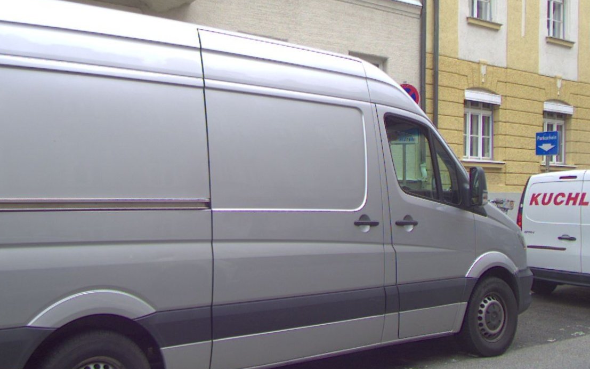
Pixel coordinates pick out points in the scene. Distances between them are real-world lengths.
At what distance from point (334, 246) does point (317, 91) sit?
1122 millimetres

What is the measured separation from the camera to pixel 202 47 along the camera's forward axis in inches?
135

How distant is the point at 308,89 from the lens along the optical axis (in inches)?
153

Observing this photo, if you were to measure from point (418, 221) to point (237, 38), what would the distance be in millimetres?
2078

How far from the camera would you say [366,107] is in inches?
169

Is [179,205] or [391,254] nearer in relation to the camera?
[179,205]

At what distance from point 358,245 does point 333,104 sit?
3.42 feet

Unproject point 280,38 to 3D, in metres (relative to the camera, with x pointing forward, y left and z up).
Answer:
(3.87, 0.12, 1.03)

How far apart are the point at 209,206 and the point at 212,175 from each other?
21 cm

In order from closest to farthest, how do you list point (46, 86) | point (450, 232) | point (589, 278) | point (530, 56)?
point (46, 86), point (450, 232), point (589, 278), point (530, 56)

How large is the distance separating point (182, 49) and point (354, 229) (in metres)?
1.79

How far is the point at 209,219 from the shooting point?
3257 mm

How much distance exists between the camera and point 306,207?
3.74 meters

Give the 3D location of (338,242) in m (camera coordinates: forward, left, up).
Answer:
(3.92, -0.30, -0.41)

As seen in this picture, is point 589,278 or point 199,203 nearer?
point 199,203

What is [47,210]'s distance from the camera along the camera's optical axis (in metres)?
2.69

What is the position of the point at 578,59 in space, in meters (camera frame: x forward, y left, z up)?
(18.25, -9.07, 3.89)

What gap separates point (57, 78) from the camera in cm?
281

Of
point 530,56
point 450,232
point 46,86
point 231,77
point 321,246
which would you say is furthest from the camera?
point 530,56

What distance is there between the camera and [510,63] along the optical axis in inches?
634

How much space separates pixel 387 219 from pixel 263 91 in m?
1.46

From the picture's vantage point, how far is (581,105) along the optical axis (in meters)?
18.4

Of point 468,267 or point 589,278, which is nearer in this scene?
point 468,267
